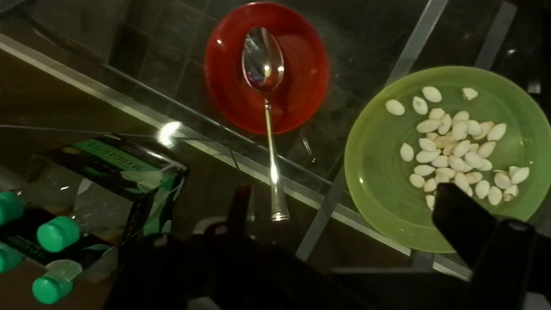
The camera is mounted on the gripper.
**Question:** Taking depth into account, what's the distance between the red bowl @ (305,89) and the round green plate @ (376,162)? [inches]
**Answer:** About 4.3 in

**Question:** Report the depth value at the round green plate @ (376,162). [inches]
**Answer:** About 14.1 in

**Question:** What is the distance between the camera and the spot at (7,212)? [inches]
**Answer:** About 11.7 in

**Question:** Find the depth of the spot at (389,76). [inches]
**Answer:** About 14.1 in

**Question:** How far does the red bowl @ (305,89) lie from the point of view of this shot? [inches]
**Answer:** About 13.3 in

**Question:** How far from the camera would you say the spot at (430,127) is? [inches]
**Answer:** About 13.1 in

